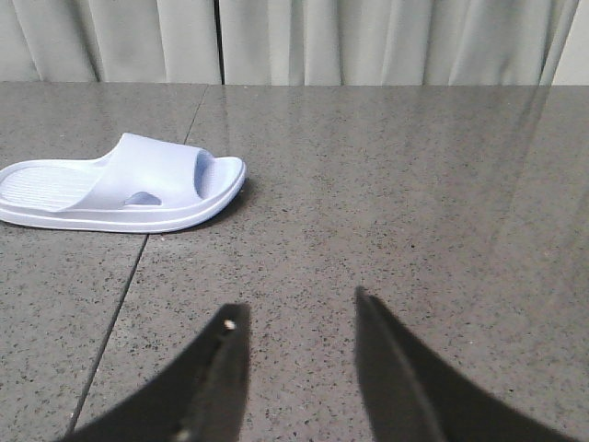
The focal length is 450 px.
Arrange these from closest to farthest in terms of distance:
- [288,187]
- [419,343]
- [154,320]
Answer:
[419,343] → [154,320] → [288,187]

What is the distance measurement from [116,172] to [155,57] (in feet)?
1.285

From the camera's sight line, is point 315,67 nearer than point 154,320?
No

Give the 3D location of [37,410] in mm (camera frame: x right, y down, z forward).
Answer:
(-151, 119, 272)

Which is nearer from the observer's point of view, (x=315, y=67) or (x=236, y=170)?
(x=236, y=170)

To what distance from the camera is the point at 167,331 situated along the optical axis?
0.322 metres

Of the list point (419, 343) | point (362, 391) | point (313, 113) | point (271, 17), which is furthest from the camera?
point (271, 17)

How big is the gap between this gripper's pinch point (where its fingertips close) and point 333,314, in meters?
0.226

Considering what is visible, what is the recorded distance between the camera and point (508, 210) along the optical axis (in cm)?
45.2

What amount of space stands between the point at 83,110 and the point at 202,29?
0.699ft

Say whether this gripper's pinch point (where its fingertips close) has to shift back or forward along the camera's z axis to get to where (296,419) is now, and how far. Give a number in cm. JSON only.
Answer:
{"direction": "forward", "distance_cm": 15.3}

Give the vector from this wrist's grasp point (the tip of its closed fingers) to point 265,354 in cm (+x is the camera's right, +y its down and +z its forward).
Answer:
(-2.1, 6.5, 19.0)

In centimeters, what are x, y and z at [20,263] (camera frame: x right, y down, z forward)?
(-22.4, 4.4, 37.7)

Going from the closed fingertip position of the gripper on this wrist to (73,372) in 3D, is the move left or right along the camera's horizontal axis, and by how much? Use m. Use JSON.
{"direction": "left", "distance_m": 0.143}

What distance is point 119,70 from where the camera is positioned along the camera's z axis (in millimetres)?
731

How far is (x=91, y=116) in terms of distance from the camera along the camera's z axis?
623 millimetres

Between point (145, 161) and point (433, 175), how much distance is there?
1.001 ft

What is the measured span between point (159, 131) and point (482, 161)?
0.402m

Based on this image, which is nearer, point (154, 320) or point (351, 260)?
point (154, 320)

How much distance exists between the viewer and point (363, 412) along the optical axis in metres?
0.273

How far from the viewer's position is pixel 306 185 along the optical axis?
0.486 m

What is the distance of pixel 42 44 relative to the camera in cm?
69.7

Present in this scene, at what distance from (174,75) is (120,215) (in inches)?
15.79

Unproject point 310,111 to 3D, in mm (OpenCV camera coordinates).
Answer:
(27, -141, 651)

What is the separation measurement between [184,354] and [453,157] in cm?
51.1

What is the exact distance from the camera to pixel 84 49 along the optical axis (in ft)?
2.337

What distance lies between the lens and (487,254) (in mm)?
396
